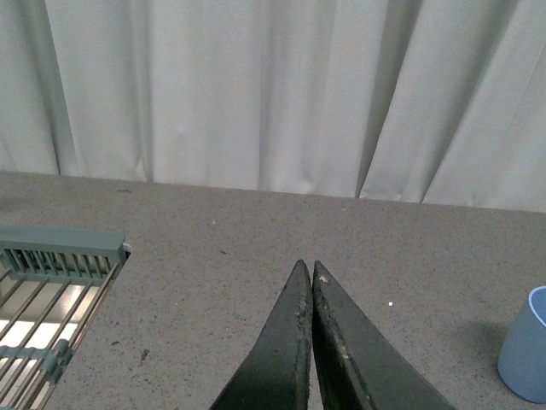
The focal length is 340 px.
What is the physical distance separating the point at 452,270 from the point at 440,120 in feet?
0.828

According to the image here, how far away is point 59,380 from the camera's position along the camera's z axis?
33.5 cm

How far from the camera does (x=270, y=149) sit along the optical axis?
2.033 ft

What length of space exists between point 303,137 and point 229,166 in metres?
0.146

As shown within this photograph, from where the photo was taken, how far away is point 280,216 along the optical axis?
1.941 feet

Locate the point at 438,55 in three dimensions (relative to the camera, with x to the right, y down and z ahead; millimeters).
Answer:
(248, -232, 505)

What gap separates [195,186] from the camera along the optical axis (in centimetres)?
65.3

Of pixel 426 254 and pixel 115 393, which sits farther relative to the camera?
pixel 426 254

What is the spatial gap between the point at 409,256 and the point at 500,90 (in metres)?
0.292

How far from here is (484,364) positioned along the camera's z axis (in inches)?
15.17

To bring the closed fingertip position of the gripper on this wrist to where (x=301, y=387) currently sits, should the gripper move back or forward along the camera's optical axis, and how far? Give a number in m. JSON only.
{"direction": "back", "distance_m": 0.043}

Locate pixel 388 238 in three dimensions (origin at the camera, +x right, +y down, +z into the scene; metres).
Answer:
(0.192, 0.047, 0.564)

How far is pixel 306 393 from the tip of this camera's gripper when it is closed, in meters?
0.043

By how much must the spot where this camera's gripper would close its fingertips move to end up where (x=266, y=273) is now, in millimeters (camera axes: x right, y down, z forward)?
(-17, 67, 374)

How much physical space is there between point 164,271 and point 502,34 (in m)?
0.581

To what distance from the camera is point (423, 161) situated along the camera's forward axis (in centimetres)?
62.4

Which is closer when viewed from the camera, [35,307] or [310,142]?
[35,307]

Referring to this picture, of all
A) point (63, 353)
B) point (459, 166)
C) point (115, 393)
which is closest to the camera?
point (115, 393)

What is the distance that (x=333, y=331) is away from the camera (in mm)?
71

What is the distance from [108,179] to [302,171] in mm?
373

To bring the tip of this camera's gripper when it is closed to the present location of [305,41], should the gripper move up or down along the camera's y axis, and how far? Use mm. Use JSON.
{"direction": "up", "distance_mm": 276}

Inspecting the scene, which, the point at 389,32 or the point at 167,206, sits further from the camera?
the point at 167,206

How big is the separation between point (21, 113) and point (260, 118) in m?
0.424

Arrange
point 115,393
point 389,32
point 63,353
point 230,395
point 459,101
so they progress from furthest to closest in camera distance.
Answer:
point 459,101
point 389,32
point 63,353
point 115,393
point 230,395

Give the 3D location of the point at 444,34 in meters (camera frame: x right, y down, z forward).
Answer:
(0.249, -0.255, 0.489)

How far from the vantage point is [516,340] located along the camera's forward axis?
13.48 inches

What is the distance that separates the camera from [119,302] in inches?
16.49
